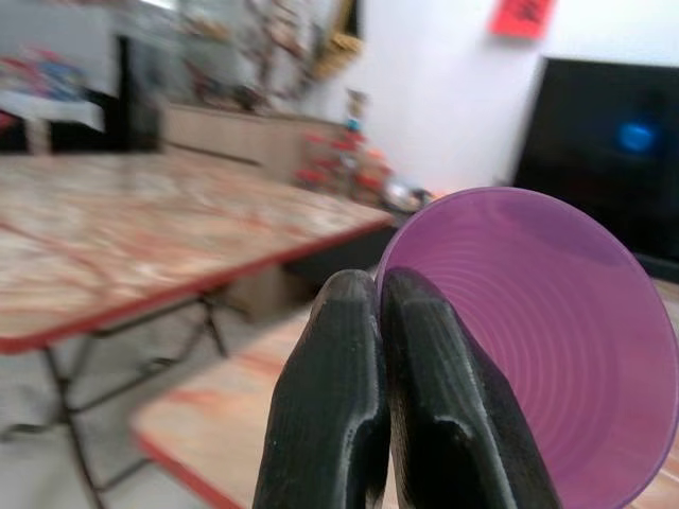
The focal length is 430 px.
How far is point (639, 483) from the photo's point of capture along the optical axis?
0.291ft

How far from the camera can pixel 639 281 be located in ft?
0.348

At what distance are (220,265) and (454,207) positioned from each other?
20.12 inches

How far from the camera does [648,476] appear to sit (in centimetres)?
8.8

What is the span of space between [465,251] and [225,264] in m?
0.509

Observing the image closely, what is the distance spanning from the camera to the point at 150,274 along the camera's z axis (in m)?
0.522

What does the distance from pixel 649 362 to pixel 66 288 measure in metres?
0.506

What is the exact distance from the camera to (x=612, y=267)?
4.30 inches

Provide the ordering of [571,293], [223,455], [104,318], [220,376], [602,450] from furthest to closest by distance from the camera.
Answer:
1. [104,318]
2. [220,376]
3. [223,455]
4. [571,293]
5. [602,450]

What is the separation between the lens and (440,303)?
7.4cm

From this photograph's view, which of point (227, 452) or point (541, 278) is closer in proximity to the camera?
point (541, 278)

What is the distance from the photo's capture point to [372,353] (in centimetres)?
6.5

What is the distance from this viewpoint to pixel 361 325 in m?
0.069

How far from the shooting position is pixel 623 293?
109 millimetres

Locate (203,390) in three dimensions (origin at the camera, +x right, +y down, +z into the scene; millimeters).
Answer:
(-107, 105, 335)

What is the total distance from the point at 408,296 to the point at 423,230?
4.4 centimetres

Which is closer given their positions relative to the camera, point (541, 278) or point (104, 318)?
point (541, 278)

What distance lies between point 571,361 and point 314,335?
8.7cm

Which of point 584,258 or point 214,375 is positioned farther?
point 214,375

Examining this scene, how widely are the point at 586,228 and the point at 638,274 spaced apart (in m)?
0.016

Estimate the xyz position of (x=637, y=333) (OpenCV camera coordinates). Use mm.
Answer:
(72, 19, 106)

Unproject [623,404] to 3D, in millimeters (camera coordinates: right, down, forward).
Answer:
(67, 36, 103)

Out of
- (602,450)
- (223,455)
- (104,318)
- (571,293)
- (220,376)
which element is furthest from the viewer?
(104,318)
